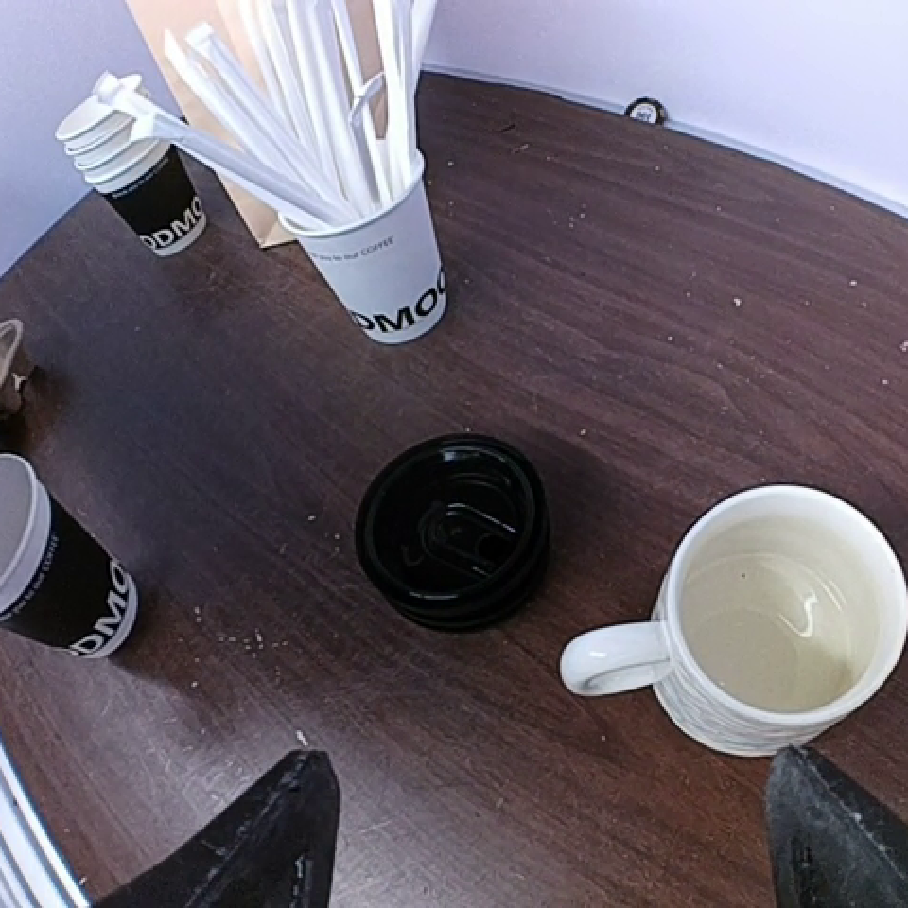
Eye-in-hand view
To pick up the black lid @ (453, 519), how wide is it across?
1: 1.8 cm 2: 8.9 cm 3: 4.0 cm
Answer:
2
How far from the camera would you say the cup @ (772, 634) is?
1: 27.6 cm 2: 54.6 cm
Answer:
1
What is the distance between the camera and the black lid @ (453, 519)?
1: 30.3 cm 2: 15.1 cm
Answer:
1
